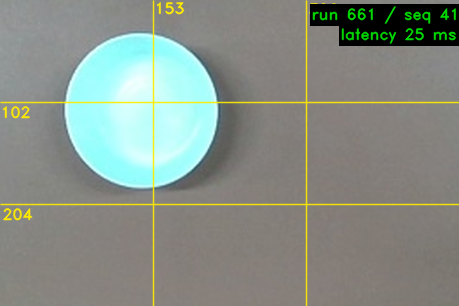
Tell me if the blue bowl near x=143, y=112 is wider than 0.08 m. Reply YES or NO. YES
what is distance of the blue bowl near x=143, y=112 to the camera It's roughly 0.566 m from the lens.
